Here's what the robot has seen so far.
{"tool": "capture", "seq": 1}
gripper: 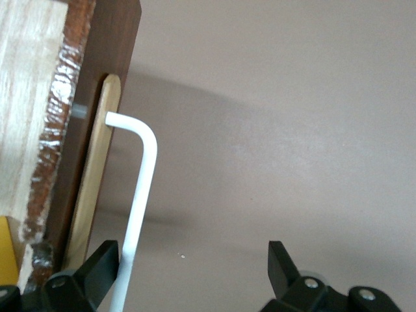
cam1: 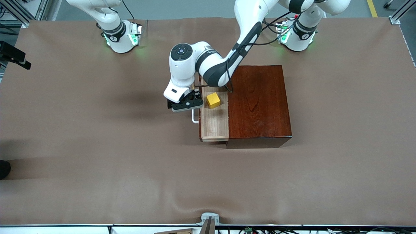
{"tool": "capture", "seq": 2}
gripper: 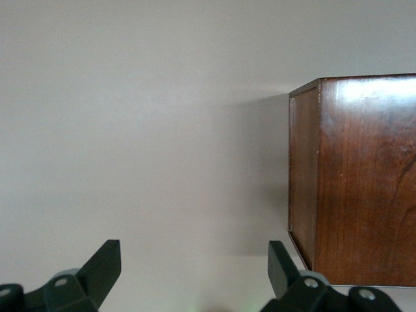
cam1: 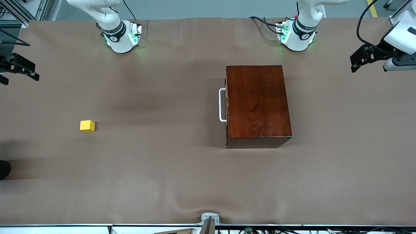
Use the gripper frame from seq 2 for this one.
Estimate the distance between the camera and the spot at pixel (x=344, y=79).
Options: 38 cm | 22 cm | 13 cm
38 cm

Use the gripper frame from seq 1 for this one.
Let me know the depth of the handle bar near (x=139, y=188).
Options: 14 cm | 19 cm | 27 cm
14 cm

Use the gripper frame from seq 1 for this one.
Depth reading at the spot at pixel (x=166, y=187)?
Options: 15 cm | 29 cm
29 cm

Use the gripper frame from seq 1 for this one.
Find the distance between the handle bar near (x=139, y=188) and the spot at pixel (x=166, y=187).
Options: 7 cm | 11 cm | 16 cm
16 cm

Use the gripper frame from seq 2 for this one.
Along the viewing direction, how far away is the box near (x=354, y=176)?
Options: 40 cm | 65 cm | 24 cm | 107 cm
40 cm

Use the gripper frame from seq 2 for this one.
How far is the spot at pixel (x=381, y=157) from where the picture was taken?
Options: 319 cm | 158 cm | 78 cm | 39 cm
39 cm

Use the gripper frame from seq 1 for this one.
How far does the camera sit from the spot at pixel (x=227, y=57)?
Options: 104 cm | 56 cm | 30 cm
30 cm

